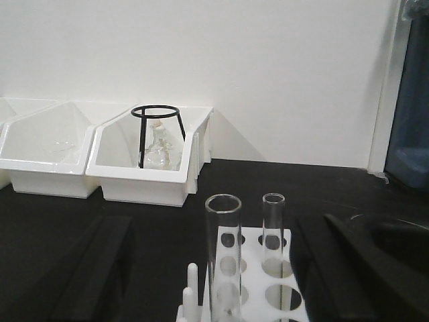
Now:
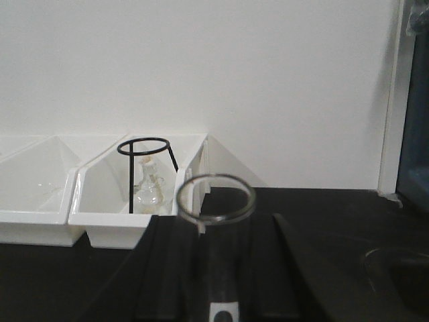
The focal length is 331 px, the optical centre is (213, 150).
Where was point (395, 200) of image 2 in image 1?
[382, 177]
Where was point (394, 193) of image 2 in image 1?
[382, 172]
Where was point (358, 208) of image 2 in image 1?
[347, 182]
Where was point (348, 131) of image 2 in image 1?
[344, 112]
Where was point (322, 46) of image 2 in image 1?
[326, 30]
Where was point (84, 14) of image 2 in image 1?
out of view
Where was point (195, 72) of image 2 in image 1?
[205, 47]
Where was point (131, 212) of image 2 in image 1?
[142, 168]
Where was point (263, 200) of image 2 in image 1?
[261, 171]
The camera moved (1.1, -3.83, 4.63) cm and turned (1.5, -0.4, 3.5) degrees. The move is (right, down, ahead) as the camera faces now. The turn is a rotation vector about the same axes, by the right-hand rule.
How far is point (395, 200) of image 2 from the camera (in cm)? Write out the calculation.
Match in image 1: (382, 177)
Lens distortion: small
With the camera's turn undone = (382, 177) rotated by (-1.5, 0.4, -3.5) degrees = (387, 175)
Shift in y = 175 − 200 = -25 px
Pixels from centre = 175 − 150 = 25 px
Depth = (focal length × move down − pixels from centre × move ahead) ÷ shift = (331 × (-3.83) − 25 × 4.63) ÷ (-25) = (-1267.73 − 115.75) ÷ (-25) = -1383.48 ÷ (-25) = 55.3 cm
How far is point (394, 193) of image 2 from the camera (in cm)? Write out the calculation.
Match in image 1: (382, 172)
Lens distortion: small
With the camera's turn undone = (382, 172) rotated by (-1.5, 0.4, -3.5) degrees = (387, 170)
Shift in y = 170 − 193 = -23 px
Pixels from centre = 170 − 150 = 20 px
Depth = (focal length × move down − pixels from centre × move ahead) ÷ shift = (331 × (-3.83) − 20 × 4.63) ÷ (-23) = (-1267.73 − 92.6) ÷ (-23) = -1360.33 ÷ (-23) = 59.1 cm
